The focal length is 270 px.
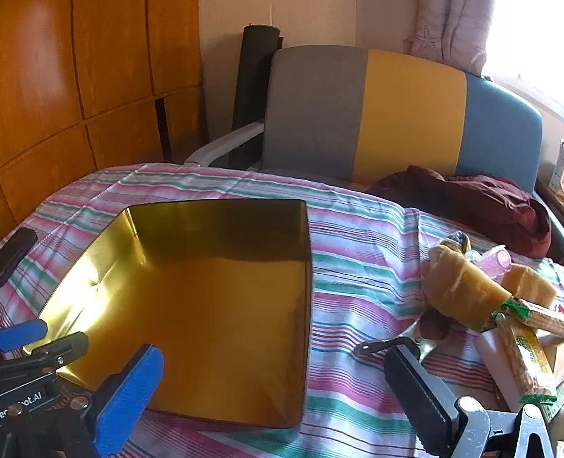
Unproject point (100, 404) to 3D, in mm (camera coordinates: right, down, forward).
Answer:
(-56, 52, 54)

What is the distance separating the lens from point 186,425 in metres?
0.15

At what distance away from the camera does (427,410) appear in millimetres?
63

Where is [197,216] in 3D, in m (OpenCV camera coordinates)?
(-0.098, -0.016, 0.299)

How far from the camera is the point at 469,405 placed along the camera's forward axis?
0.06 meters

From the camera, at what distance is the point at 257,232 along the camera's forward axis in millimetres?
316

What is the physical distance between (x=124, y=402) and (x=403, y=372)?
4.05 inches

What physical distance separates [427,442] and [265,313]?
191mm

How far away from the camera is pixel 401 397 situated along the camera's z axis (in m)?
0.08

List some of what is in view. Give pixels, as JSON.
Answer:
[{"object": "pink-and-green striped cloth", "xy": [361, 241]}]

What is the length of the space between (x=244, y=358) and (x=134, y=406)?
139mm

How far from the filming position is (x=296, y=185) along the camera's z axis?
0.44 meters

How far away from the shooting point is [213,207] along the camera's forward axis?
0.971 feet

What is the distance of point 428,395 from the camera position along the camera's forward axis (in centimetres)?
6.6
